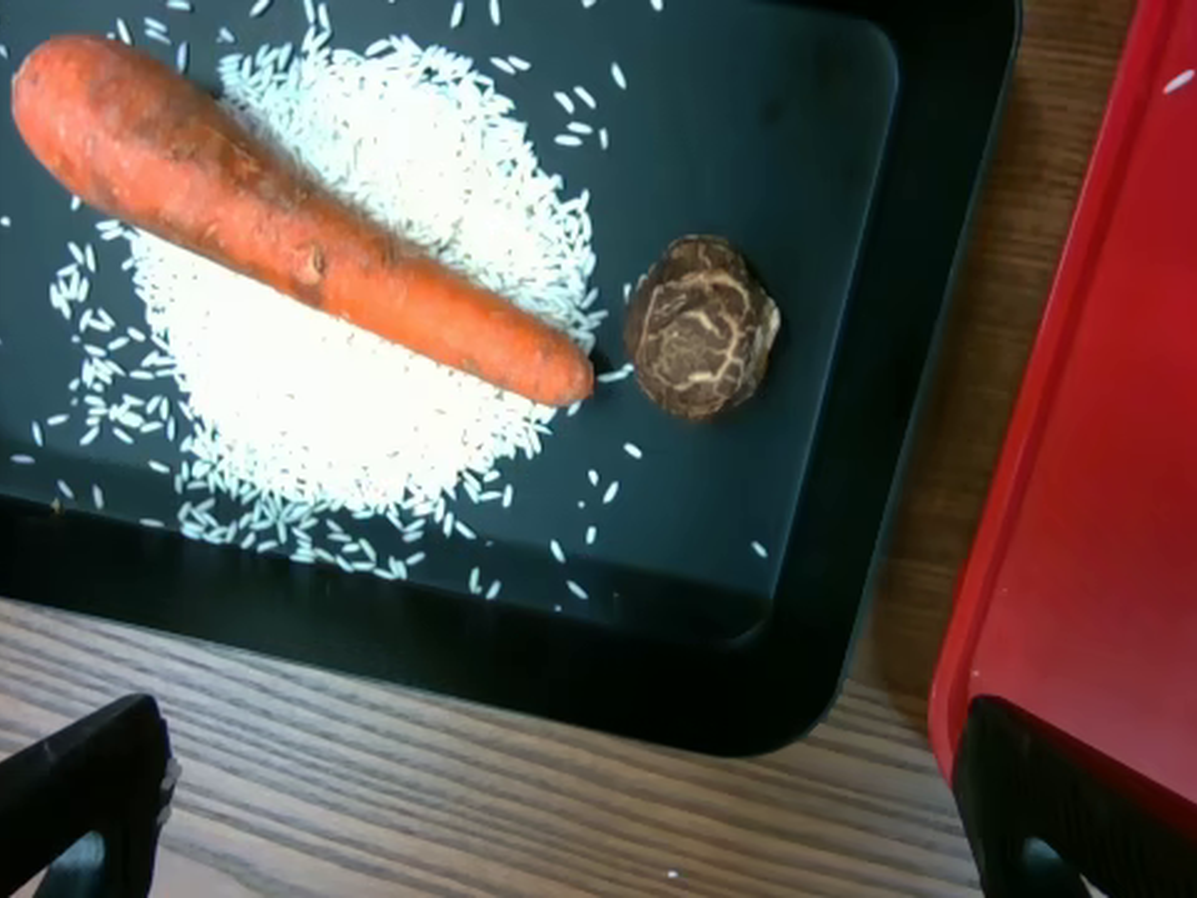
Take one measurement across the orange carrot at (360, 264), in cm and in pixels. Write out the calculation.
Physical size ≈ 14.4 cm
Opposite edges: (19, 75), (588, 391)
Apparent size = √((588 - 19)² + (391 - 75)²) = 651 px
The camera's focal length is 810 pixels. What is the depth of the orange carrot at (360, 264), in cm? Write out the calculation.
Depth = focal length · physical size / apparent size = 810 · 14.4 / 651 = 17.9 cm
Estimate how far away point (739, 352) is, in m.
0.183
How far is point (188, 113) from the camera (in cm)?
18.1
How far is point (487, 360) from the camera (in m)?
0.193
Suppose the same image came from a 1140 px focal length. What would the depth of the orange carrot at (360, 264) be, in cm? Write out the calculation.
Depth = focal length · physical size / apparent size = 1140 · 14.4 / 651 = 25.2 cm
